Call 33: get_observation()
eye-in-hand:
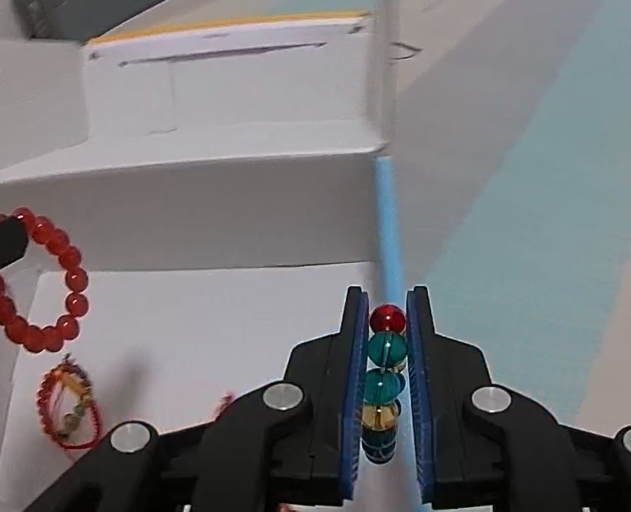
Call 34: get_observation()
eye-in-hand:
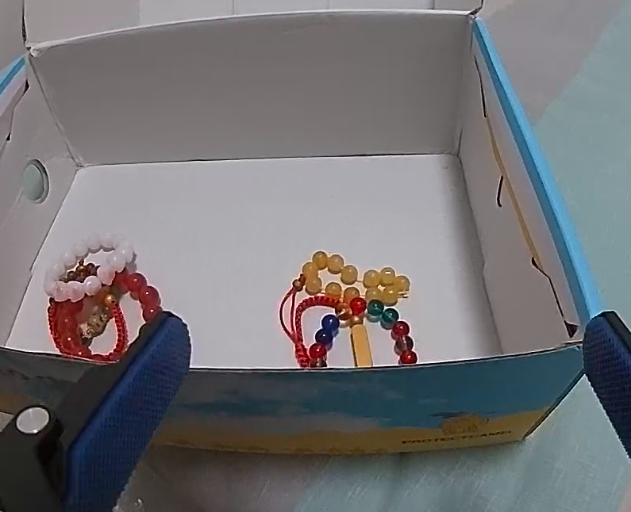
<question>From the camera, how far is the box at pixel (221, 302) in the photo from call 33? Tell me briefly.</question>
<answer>390 mm.</answer>
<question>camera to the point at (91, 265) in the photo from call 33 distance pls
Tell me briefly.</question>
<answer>About 414 mm from the camera.</answer>
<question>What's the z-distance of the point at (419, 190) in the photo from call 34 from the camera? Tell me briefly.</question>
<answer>Depth: 343 mm.</answer>
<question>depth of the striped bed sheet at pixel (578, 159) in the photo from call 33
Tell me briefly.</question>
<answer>About 447 mm.</answer>
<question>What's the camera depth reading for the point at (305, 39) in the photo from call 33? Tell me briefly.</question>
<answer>Roughly 485 mm from the viewpoint.</answer>
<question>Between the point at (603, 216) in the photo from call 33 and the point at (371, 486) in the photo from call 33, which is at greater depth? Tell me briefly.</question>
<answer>The point at (603, 216) in the photo from call 33.</answer>
